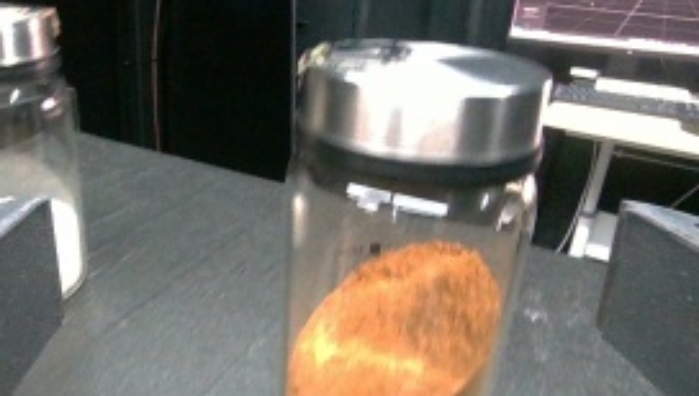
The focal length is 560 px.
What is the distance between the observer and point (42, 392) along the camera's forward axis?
0.527 feet

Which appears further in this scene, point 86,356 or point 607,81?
point 607,81

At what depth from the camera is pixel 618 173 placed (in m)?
1.923

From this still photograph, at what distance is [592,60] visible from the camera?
6.258 ft

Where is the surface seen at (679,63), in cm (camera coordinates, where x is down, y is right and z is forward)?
(-40.5, 97.3, 178.1)

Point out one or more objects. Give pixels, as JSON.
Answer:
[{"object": "orange-powder jar", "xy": [407, 263]}]

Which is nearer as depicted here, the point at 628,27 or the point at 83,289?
the point at 83,289

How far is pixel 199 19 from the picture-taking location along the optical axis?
1182 millimetres

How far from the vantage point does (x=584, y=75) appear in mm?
1852

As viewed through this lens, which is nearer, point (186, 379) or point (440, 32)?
point (186, 379)

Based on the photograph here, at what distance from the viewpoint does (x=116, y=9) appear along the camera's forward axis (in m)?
1.245

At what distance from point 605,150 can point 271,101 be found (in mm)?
1131

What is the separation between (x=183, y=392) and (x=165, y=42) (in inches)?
48.02

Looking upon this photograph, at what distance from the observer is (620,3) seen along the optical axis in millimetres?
1712

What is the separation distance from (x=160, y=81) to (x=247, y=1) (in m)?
0.332

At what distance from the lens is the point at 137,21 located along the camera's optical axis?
1.203m

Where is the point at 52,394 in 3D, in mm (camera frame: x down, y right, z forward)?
(59, -89, 160)

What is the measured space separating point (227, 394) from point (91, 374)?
1.74 inches
